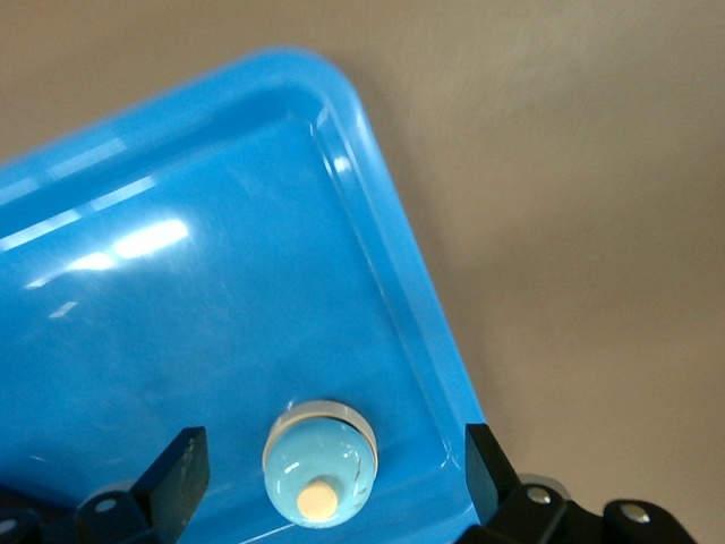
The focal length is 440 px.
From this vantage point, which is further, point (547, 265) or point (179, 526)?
point (547, 265)

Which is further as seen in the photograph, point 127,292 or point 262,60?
point 127,292

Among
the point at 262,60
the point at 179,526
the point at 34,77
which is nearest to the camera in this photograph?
the point at 179,526

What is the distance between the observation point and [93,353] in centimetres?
23.8

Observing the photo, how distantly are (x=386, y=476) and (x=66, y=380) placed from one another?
0.626 feet

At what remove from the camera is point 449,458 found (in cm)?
26.0

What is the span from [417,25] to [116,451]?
284mm

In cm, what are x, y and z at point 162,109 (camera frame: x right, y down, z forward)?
(-8.5, -6.9, 18.3)

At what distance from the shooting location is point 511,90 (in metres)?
0.222

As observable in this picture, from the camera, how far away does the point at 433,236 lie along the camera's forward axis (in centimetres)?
23.5

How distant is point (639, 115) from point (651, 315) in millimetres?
112

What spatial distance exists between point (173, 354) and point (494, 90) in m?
0.221

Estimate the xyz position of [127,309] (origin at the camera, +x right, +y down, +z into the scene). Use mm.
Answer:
(-127, 19, 234)

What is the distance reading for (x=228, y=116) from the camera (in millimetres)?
196

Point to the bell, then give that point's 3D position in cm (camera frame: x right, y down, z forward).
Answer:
[335,470], at (-1.5, 10.1, 22.5)

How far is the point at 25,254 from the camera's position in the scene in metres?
0.224

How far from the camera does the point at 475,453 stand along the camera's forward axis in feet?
0.436

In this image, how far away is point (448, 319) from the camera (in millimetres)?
245
